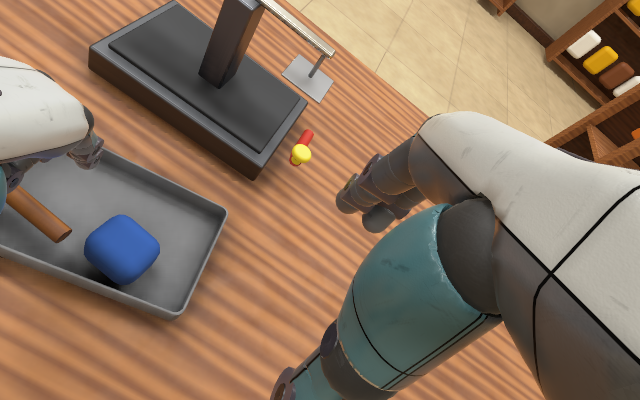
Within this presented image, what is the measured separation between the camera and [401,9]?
3.112 meters

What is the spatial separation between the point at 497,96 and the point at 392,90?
2.877m

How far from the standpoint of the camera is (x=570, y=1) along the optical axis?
15.000 ft

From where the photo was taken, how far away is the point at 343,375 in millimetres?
117

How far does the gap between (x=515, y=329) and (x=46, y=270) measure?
40.1 cm

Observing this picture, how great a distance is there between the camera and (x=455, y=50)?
3288mm

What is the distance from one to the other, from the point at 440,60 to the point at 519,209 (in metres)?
3.286

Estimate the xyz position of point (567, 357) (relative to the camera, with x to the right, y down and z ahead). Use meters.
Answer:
(0.044, 0.028, 0.065)

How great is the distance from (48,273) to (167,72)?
10.95 inches

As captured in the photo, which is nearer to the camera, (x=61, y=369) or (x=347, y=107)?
(x=61, y=369)

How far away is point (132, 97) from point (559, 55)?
5442mm

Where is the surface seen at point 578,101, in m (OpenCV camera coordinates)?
(3.156, -1.202, 4.526)

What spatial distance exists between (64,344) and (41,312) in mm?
37

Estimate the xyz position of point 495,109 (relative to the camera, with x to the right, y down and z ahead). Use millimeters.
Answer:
(1474, -760, 3115)

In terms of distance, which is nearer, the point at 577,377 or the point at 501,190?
the point at 577,377

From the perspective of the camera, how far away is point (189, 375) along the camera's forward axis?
37.8 cm

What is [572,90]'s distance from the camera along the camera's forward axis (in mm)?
4626

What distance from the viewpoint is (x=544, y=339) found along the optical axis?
0.230ft

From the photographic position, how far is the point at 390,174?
183 mm

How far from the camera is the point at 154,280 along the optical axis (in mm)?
401

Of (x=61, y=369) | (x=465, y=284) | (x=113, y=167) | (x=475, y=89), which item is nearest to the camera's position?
(x=465, y=284)

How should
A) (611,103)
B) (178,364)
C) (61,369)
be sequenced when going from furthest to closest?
(611,103) → (178,364) → (61,369)

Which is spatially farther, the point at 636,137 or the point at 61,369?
the point at 636,137
